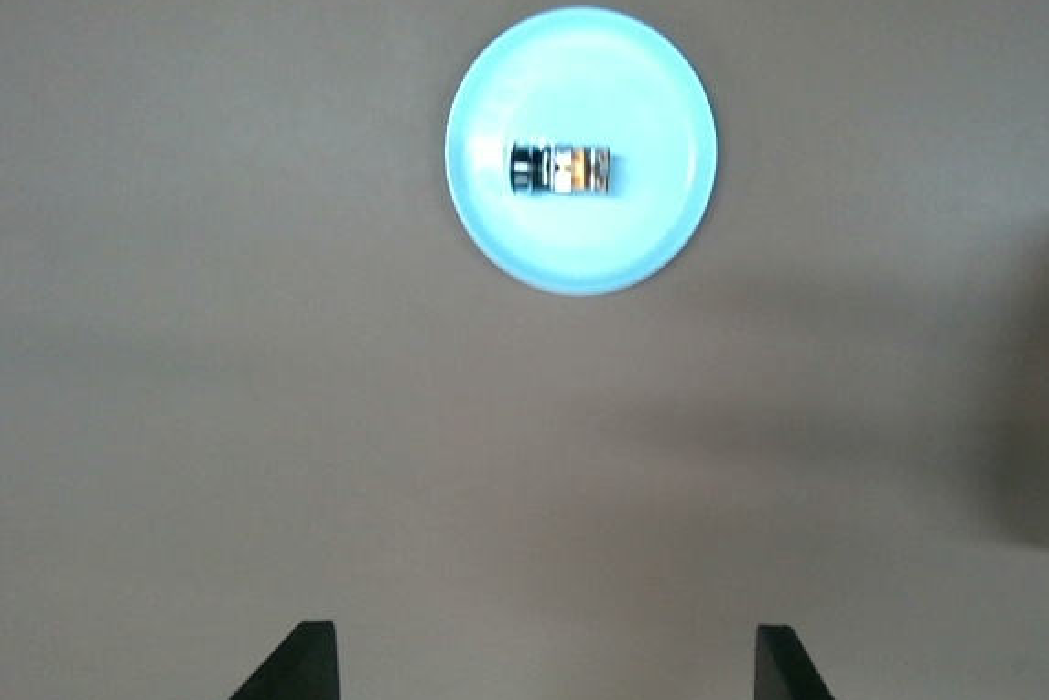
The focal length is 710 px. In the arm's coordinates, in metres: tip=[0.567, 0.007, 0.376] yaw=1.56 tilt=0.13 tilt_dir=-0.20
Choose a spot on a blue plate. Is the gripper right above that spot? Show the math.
Blue plate: at (641, 242)
Where the gripper would land: (590, 366)
Gap right in the picture ~ 0.039 m
Gap up in the picture ~ 0.091 m
Picture right, in the arm's axes = (cos(yaw), sin(yaw)) = (cos(1.56), sin(1.56)) = (0.011, 1.000)
Picture up, in the arm's axes = (-sin(yaw), cos(yaw)) = (-1.000, 0.011)
Move = gap right * picture right + gap up * picture up = 0.039 * (0.011, 1.000) + 0.091 * (-1.000, 0.011) = (-0.091, 0.040) m
Target = tip + move = (0.567, 0.007) + (-0.091, 0.040) = (0.476, 0.047) m
Distance to move = sqrt((-0.091)**2 + 0.040**2) = 0.099 m
Lined up (within 0.02 m)? 0.099 >= 0.02, so no
